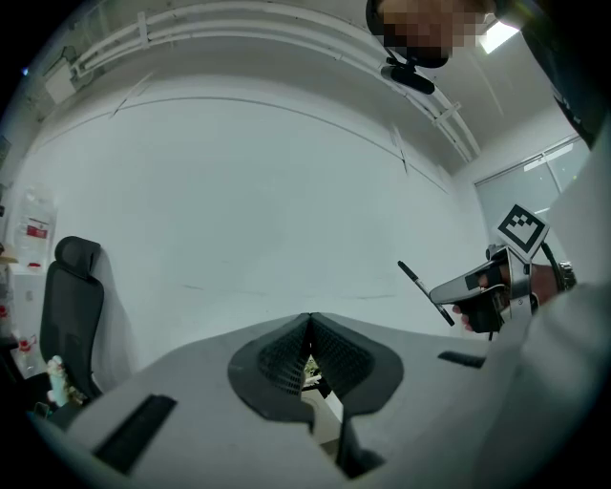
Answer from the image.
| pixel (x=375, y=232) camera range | 78 centimeters |
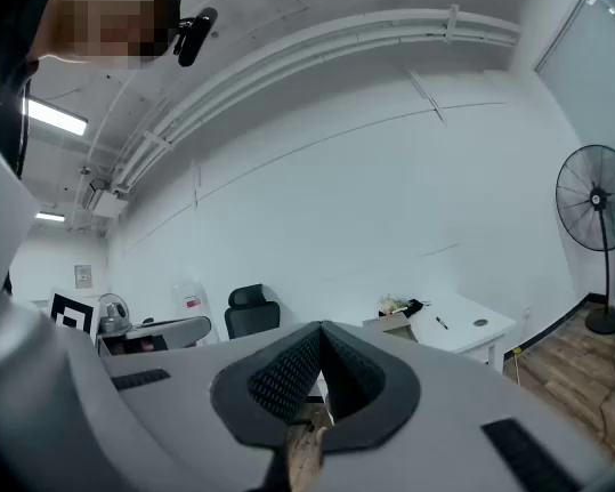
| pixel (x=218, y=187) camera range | 168 centimeters |
